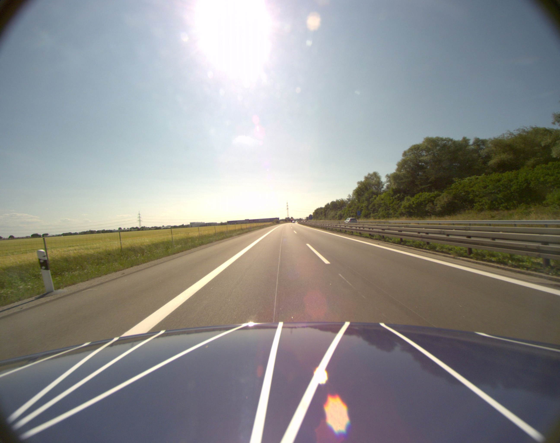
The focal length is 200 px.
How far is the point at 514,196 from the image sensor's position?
74.2 feet

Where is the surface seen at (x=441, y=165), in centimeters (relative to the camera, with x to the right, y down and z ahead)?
(3396, -1235, 4164)

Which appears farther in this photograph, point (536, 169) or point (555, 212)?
point (536, 169)

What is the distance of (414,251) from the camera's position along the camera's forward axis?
364 inches

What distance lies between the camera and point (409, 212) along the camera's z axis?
132 ft

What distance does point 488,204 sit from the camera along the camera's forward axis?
25405 mm

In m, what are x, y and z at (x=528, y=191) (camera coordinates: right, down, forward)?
(27.23, -3.55, 21.67)

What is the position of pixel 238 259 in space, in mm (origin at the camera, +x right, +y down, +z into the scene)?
(-1908, 1597, 8898)

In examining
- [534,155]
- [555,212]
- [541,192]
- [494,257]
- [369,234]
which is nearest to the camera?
[494,257]

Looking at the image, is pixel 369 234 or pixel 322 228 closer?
pixel 369 234

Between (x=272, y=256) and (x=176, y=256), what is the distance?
5452 mm

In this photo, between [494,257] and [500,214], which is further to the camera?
[500,214]

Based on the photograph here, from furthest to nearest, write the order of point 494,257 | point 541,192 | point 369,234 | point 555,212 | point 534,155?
point 534,155 → point 541,192 → point 555,212 → point 369,234 → point 494,257

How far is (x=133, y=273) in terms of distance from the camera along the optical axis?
7050 mm

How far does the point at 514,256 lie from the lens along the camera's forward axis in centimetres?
524

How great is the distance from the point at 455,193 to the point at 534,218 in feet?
41.5

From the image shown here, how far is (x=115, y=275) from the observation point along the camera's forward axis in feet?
23.3

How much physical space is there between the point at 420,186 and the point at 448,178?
4536 mm

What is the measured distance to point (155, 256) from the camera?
10402 mm

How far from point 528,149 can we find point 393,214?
26.3 meters

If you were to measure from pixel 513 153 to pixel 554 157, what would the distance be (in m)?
5.86

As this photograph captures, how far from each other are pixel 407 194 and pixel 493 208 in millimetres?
17874

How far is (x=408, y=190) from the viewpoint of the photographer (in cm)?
4231
